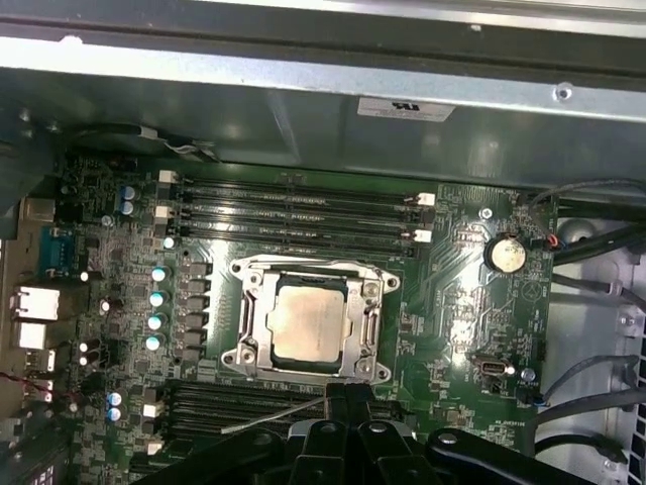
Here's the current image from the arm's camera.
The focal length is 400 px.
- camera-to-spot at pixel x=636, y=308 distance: 250 mm
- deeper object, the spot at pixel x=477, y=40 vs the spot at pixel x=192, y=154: the spot at pixel x=192, y=154
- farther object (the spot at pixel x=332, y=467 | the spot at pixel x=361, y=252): the spot at pixel x=361, y=252
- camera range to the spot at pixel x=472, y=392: 244 mm
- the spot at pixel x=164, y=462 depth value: 235 mm
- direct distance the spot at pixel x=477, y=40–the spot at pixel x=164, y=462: 260 mm
